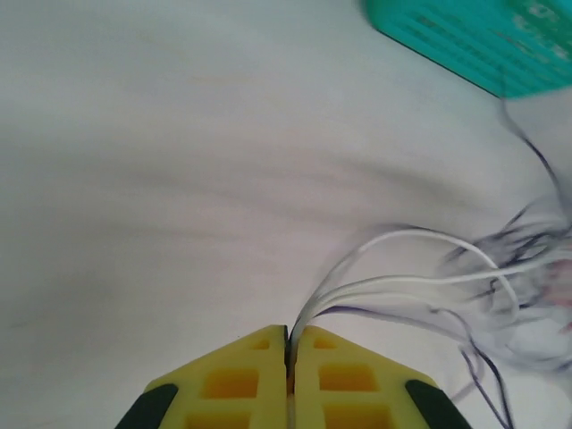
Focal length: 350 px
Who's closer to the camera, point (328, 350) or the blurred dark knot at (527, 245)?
Point (328, 350) is the nearer one.

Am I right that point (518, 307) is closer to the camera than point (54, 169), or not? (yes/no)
no

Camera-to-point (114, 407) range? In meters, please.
Around 0.136m.

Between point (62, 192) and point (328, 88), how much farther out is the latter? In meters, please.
Looks like 0.089m.

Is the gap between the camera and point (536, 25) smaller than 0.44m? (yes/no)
yes

